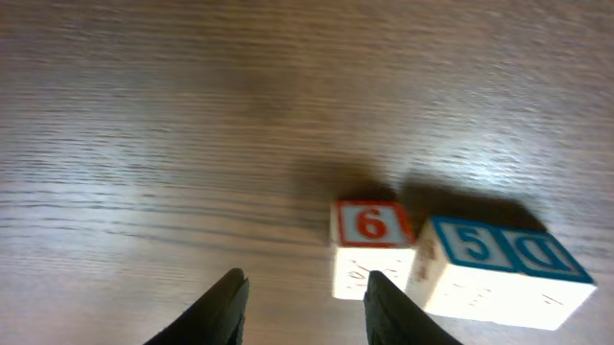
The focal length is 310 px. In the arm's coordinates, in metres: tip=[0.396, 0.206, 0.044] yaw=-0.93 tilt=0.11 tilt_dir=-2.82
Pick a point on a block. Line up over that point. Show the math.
Block: pixel (371, 234)
Spot straight below the gripper: (308, 192)
Gap right in the image ≈ 0.026 m
Gap up in the image ≈ -0.004 m
Image right, in the arm's axes = (cos(yaw), sin(yaw)) = (cos(-0.93), sin(-0.93)) = (0.598, -0.802)
Image up, in the arm's axes = (-sin(yaw), cos(yaw)) = (0.802, 0.598)
Move = gap right × image right + gap up × image up = 0.026 × (0.598, -0.802) + (-0.004) × (0.802, 0.598) = (0.012, -0.023) m
Target = tip + move = (0.396, 0.206) + (0.012, -0.023) = (0.408, 0.183) m
Length of the move = √(0.012² + (-0.023)²) = 0.026 m
Already lined up (within 0.02 m)? 0.026 ≥ 0.02, so no
